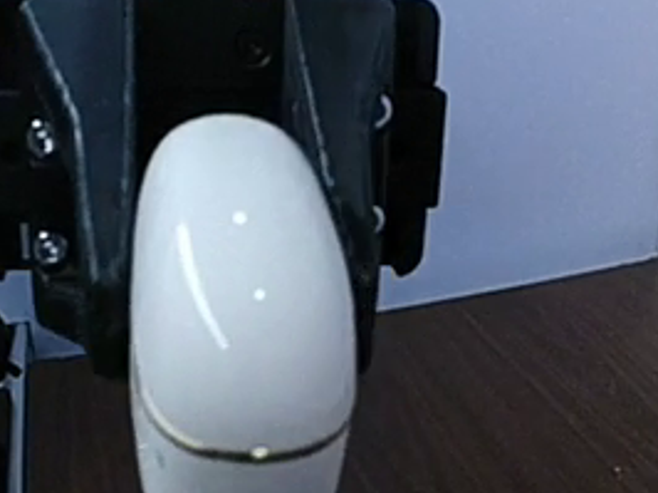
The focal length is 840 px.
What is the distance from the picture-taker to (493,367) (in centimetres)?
70.0

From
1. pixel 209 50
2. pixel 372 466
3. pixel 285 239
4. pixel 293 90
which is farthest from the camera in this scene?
pixel 372 466

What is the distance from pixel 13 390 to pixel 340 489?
0.289 m

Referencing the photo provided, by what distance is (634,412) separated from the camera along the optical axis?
2.082ft

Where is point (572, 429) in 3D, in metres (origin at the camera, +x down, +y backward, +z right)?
(0.141, -0.619, 0.188)

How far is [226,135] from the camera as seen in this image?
9.9cm

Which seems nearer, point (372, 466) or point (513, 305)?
point (372, 466)

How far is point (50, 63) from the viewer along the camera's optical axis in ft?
0.412

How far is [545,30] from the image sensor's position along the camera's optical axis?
0.791m

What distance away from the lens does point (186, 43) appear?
158 mm

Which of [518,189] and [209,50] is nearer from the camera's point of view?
[209,50]

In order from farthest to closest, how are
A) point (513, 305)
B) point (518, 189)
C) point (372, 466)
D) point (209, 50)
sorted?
point (518, 189)
point (513, 305)
point (372, 466)
point (209, 50)

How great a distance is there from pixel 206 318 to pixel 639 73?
0.866 metres

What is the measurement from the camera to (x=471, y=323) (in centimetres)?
76.4

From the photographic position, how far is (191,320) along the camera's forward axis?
78 millimetres

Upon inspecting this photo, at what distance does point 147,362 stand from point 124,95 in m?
0.056

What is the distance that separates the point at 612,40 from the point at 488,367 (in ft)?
1.212

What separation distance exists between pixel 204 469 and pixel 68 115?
2.47 inches

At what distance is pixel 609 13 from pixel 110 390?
60.3cm

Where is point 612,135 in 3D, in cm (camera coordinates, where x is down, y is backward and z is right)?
(-11.6, -86.8, 30.7)

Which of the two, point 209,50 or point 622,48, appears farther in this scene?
point 622,48

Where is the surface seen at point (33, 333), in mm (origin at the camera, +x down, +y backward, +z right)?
(80, -719, -263)

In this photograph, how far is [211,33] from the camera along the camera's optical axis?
0.158m
